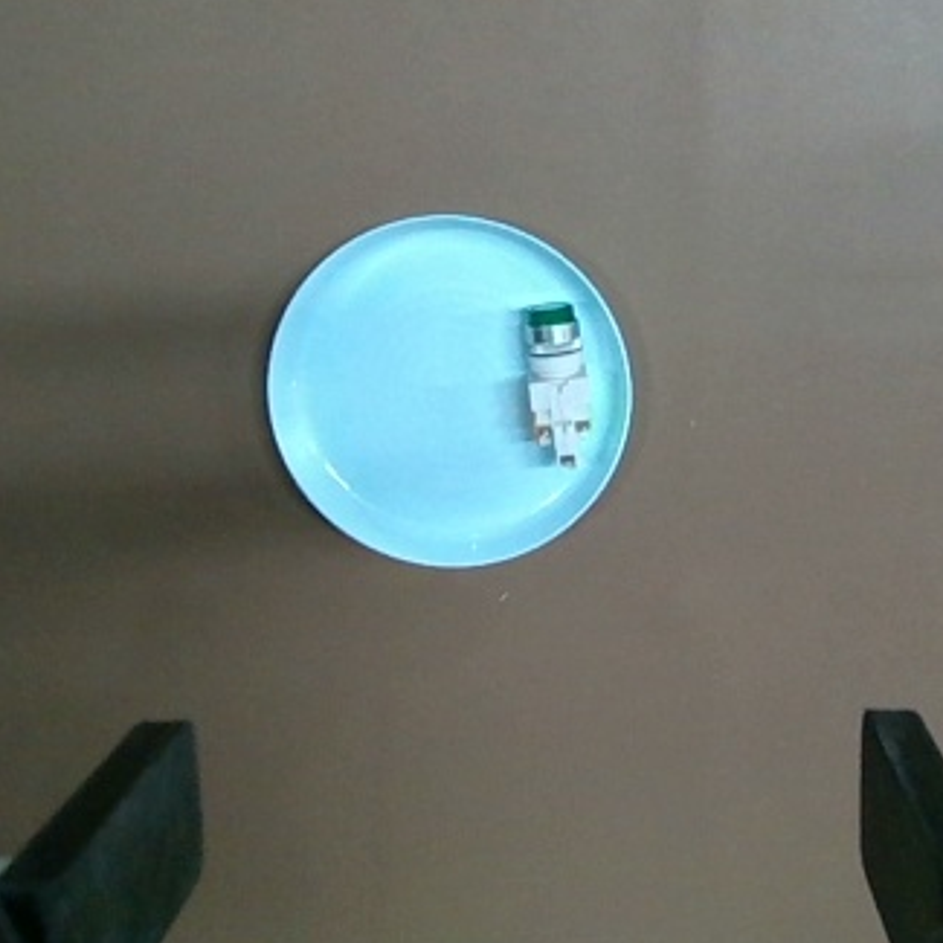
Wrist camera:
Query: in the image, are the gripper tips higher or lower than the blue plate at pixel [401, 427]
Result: Lower
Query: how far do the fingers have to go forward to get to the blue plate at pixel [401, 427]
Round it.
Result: 0.42 metres
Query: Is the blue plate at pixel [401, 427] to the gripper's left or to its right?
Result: Left
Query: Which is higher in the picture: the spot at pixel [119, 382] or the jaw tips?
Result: The spot at pixel [119, 382]
